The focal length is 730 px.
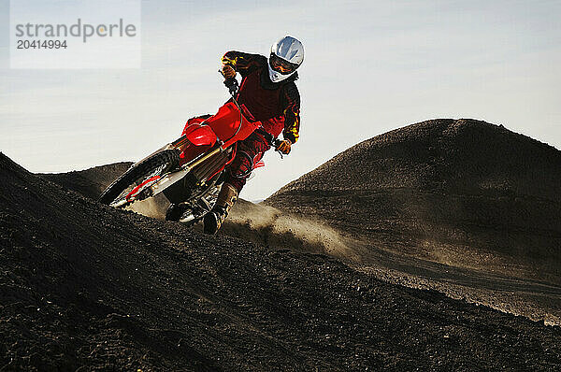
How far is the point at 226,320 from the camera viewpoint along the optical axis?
7.10 m

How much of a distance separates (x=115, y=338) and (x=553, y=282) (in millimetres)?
14421

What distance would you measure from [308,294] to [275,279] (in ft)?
1.55

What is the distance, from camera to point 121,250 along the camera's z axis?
25.9ft

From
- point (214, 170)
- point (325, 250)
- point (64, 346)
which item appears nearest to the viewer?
point (64, 346)

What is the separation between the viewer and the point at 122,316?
19.0 feet

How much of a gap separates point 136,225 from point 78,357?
179 inches

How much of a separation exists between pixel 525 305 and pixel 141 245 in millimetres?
7806

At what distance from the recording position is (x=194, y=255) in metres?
8.91

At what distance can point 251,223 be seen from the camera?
15.8 metres

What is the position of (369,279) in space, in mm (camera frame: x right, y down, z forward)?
(1235, 1287, 10109)

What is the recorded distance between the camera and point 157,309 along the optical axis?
6.55 metres

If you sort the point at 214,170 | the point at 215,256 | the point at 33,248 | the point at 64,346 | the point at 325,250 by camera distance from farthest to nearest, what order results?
the point at 325,250, the point at 214,170, the point at 215,256, the point at 33,248, the point at 64,346

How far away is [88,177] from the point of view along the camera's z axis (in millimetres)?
15352

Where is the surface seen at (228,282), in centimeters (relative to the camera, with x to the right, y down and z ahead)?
(-59, 110, 833)

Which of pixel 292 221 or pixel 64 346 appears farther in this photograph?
pixel 292 221

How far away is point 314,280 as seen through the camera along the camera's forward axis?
9305 mm

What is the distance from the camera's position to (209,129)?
36.0 feet

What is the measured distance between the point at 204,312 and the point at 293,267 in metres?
2.73

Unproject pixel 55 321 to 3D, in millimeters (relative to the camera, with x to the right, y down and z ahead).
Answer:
(-1644, 995, 5344)

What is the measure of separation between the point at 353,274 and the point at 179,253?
2.64 meters

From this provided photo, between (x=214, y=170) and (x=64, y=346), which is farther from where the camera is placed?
(x=214, y=170)

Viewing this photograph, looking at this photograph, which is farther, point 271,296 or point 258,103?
point 258,103
